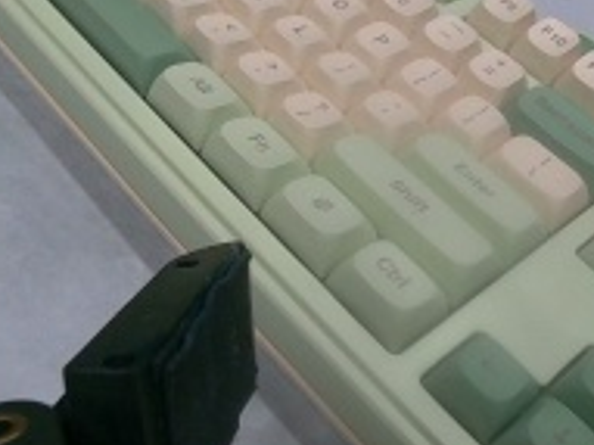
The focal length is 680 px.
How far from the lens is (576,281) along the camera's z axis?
0.15 meters

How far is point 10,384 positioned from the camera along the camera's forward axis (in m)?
0.15

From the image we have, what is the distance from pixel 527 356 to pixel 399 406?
32 millimetres

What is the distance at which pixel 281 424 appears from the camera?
0.15 m

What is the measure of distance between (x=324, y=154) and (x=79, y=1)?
0.08 meters

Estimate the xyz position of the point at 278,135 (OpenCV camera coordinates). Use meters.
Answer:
(-0.004, -0.021, 0.169)

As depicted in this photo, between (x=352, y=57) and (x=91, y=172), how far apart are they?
7.6 centimetres

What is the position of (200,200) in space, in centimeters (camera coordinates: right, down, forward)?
(-2.1, -0.5, 16.4)

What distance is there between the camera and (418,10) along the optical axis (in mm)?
206

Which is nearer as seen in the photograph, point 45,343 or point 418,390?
point 418,390

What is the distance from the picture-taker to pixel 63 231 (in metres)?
0.18

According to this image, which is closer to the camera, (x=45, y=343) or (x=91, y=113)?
(x=45, y=343)

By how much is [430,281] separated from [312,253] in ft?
0.09

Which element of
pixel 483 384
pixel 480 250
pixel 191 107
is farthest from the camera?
pixel 191 107

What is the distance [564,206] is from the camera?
0.539 ft

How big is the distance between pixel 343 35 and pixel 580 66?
71mm

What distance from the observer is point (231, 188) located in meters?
0.17

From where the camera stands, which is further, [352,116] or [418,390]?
[352,116]

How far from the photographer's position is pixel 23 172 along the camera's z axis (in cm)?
18.9

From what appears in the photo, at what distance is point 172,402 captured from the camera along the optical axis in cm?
7.2

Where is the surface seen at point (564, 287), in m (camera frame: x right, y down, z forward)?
(0.064, 0.015, 0.153)

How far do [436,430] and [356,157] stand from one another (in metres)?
0.07

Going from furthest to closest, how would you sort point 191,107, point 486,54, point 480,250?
point 486,54, point 191,107, point 480,250
